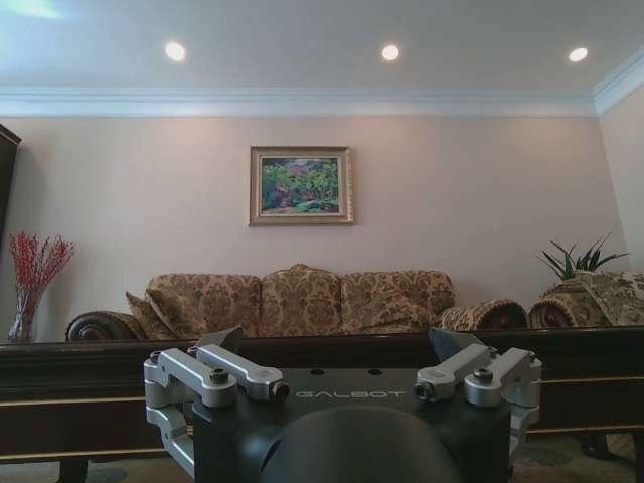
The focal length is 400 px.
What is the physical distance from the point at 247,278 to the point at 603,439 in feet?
6.208

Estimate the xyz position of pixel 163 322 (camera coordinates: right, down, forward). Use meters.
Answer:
(-0.751, 0.387, 1.907)

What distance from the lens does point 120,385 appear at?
68.9 cm

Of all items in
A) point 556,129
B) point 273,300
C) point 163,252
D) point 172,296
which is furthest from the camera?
point 556,129

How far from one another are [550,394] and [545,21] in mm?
2640

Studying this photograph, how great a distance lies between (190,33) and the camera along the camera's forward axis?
248.7 cm

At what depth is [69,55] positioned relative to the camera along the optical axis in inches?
103.50

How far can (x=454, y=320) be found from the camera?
205.9 centimetres

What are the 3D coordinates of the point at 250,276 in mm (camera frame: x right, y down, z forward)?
(-429, 209, 2499)

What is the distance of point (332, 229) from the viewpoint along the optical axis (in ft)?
9.298

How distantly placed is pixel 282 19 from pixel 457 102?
5.073 feet

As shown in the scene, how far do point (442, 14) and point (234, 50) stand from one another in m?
1.354

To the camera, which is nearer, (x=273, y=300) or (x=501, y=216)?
(x=273, y=300)

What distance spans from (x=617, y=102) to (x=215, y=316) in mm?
3366

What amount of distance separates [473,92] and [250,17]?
1842 millimetres

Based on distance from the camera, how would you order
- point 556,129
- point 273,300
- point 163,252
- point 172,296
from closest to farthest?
point 172,296
point 273,300
point 163,252
point 556,129

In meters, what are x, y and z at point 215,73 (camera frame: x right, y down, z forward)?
(-0.747, -1.245, 2.873)

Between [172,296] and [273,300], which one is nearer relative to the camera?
[172,296]

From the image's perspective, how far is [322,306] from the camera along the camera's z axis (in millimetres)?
2404

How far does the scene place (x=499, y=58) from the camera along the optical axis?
2786mm

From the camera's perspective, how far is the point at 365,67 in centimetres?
285.6

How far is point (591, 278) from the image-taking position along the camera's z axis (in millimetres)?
1596
